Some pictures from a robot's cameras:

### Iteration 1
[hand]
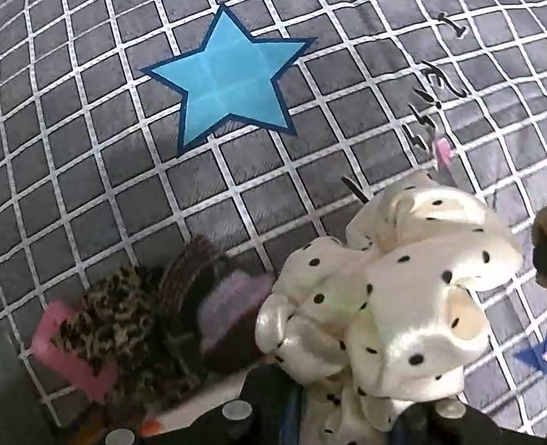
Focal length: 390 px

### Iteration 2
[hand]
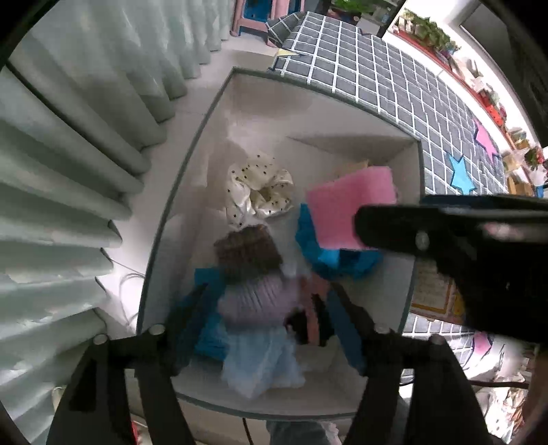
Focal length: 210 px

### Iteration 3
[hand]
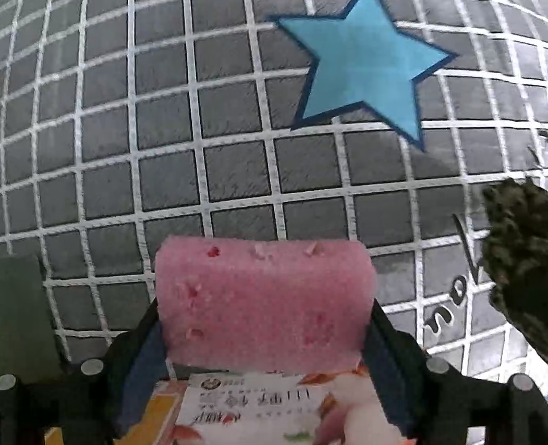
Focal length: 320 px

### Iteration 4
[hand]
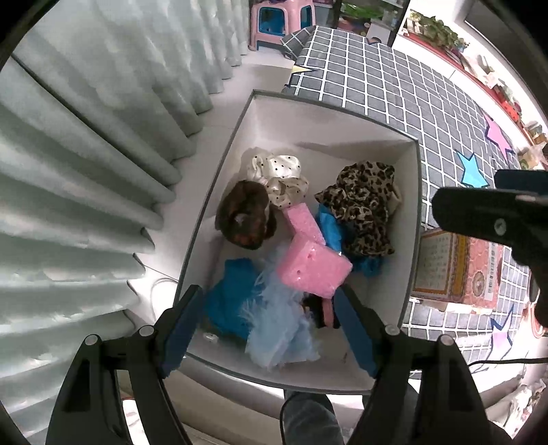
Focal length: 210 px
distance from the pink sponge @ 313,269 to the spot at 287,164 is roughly 12.3 cm
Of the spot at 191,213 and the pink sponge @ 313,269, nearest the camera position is the pink sponge @ 313,269.
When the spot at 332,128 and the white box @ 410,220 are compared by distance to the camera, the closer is the white box @ 410,220.
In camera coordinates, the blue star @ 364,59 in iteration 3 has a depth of 18.7 cm.
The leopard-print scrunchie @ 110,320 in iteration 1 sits 21.6 cm from the camera.
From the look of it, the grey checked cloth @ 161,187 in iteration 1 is 27.4 cm from the camera.
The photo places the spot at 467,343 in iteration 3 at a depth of 19.6 cm.
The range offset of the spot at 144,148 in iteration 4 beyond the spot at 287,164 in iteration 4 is 36.9 cm.
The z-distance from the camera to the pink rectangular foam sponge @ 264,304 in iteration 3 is 9.5 cm.
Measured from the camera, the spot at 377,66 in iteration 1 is 28.6 cm away.
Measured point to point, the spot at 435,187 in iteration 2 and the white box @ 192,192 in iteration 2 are 37.7 cm apart.
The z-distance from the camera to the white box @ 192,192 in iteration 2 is 17.1 cm.
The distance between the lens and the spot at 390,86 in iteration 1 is 28.4 cm.
